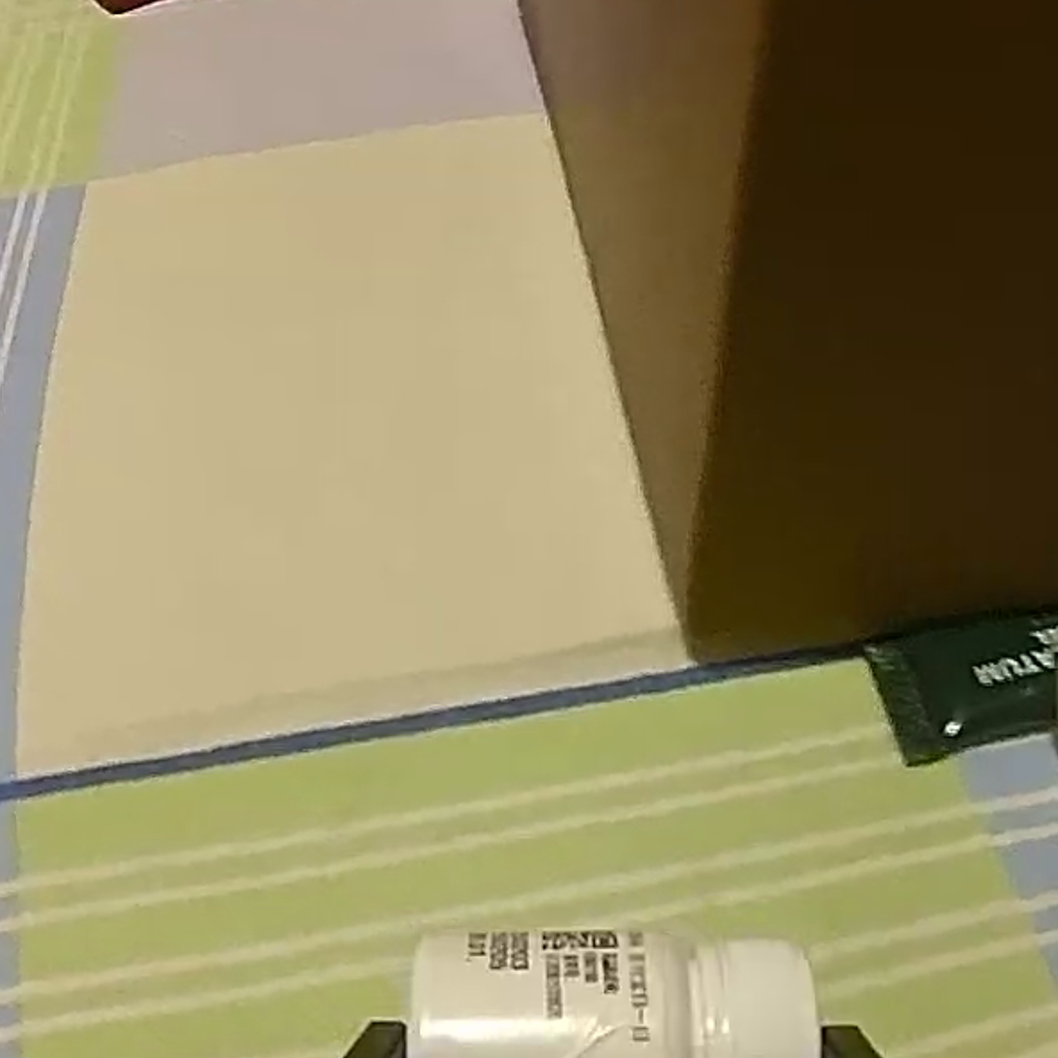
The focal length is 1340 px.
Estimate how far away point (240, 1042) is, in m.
0.175
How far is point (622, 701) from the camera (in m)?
0.211
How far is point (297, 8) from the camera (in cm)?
34.4
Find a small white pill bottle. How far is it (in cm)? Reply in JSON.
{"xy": [554, 1042], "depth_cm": 14.3}
